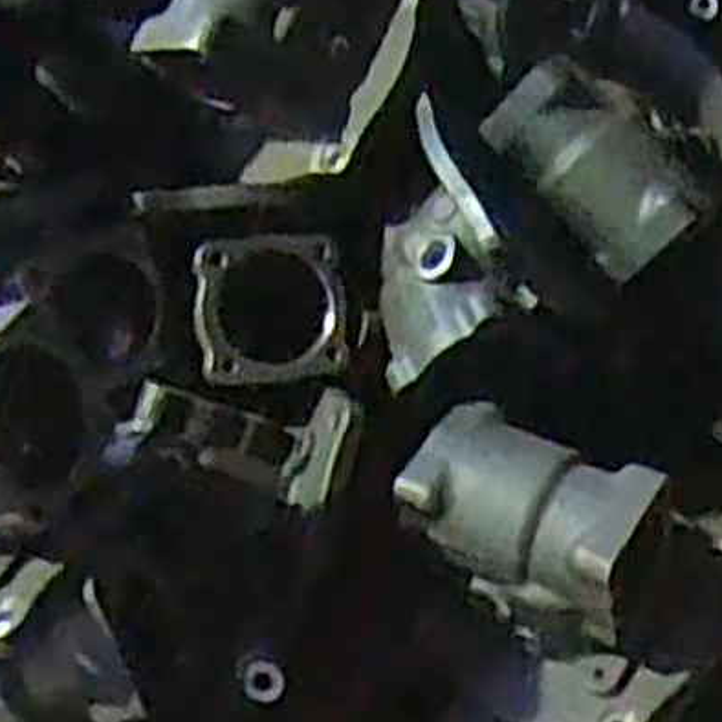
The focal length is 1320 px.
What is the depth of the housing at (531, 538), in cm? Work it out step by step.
Edge pixels: (402, 469), (623, 556)
Actual size ≈ 12.5 cm
Size in the image = sqrt((623 - 402)^2 + (556 - 469)^2) = 238 px
Distance = focal length * actual size / size in the image = 1320 * 12.5 / 238 = 69.3 cm
